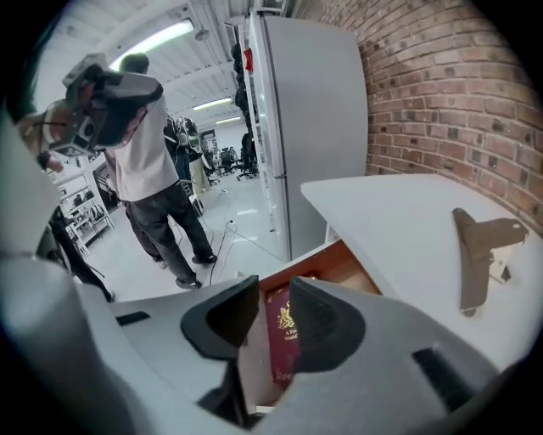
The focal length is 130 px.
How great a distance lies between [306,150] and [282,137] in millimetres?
130

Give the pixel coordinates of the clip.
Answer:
(479, 246)

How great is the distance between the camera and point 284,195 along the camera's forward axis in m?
0.639

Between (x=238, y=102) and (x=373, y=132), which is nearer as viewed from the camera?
(x=373, y=132)

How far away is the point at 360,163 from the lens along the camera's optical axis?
0.604 metres

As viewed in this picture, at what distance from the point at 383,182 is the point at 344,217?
7.85 inches

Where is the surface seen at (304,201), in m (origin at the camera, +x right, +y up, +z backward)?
(0.170, 0.058, -0.670)

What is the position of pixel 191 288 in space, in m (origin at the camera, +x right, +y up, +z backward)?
(-0.631, -0.591, -0.810)

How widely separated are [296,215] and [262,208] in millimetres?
1214

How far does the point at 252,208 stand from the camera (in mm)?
1922

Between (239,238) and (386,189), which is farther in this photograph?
(239,238)

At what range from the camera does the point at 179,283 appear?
80.3cm

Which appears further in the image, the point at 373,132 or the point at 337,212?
the point at 373,132

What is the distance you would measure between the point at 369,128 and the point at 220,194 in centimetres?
271.1

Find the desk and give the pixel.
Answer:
[390,217]

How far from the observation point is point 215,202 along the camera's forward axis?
2.322 metres

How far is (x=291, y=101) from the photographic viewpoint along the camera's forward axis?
439 mm

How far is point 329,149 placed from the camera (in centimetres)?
55.5

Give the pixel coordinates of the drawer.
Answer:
(356, 268)

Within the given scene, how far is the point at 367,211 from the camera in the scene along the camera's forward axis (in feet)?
0.493

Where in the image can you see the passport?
(283, 336)
